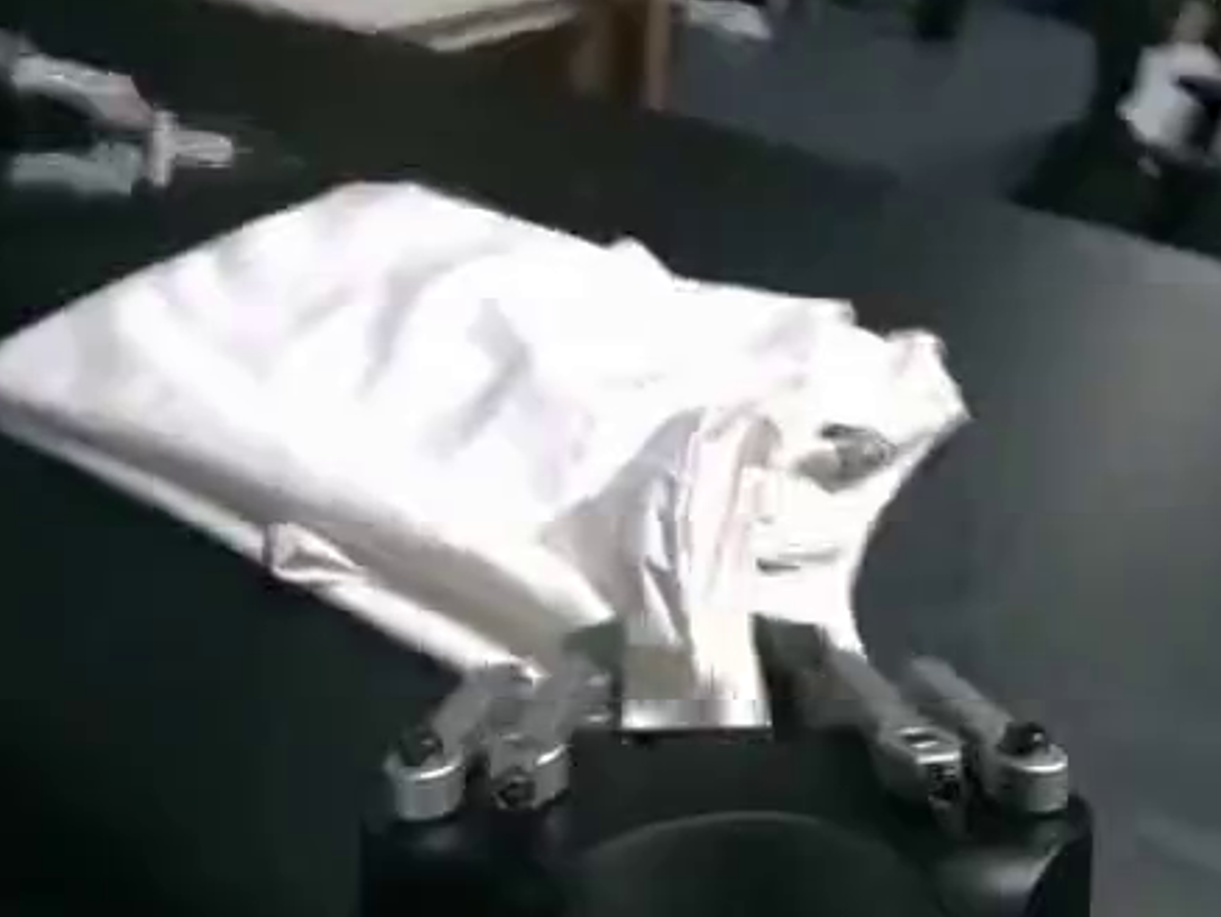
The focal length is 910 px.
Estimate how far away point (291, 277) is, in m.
0.364
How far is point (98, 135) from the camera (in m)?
0.351
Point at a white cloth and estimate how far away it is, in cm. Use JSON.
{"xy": [517, 436], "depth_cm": 29.6}
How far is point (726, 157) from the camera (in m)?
0.635
